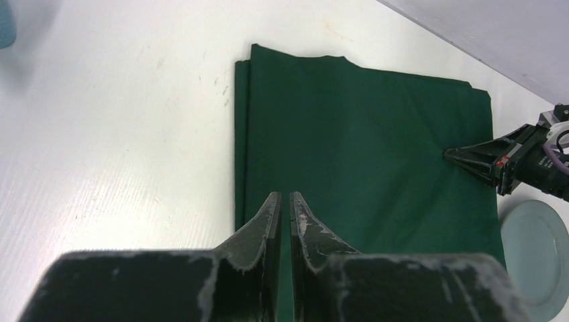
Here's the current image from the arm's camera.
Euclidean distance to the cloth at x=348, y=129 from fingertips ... 296 millimeters
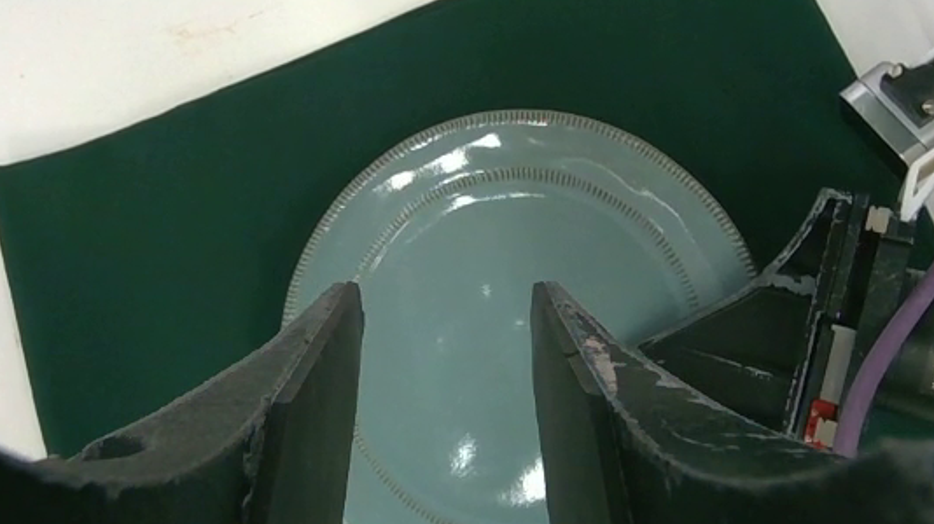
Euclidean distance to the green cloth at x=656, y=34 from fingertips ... 300 millimeters
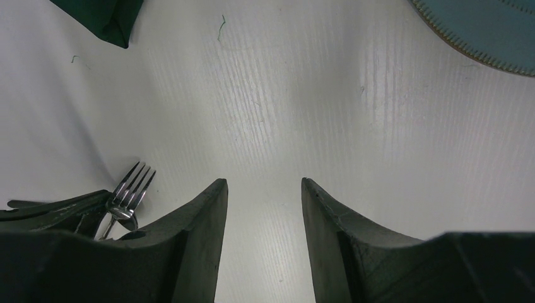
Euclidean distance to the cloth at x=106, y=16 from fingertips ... 145 millimeters
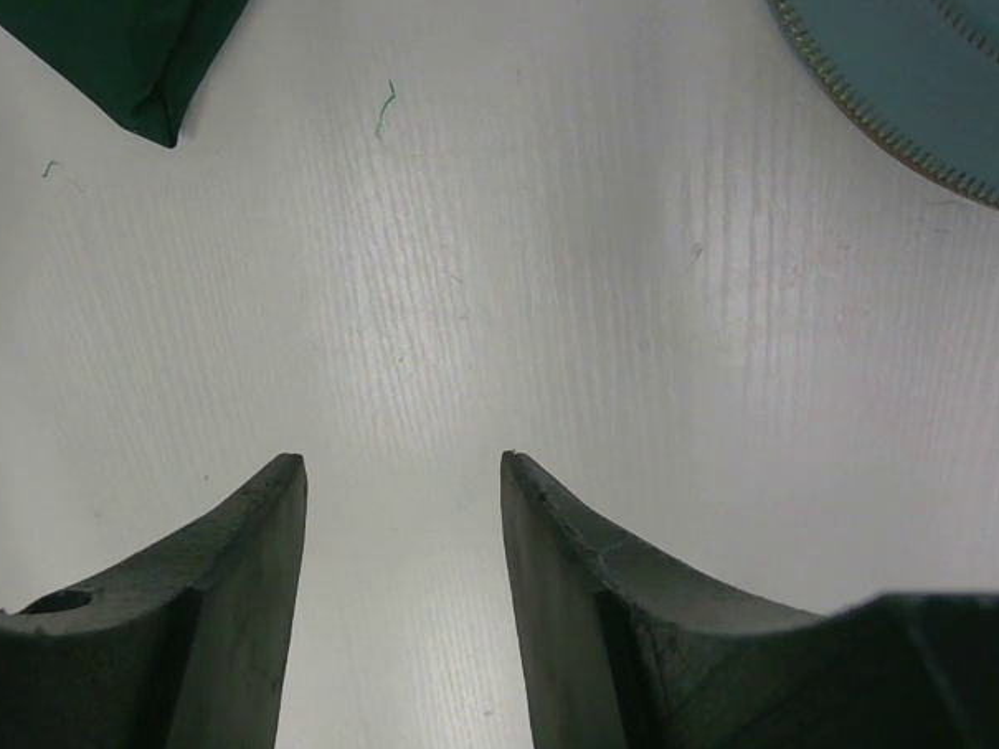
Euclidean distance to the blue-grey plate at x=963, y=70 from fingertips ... 161 millimeters
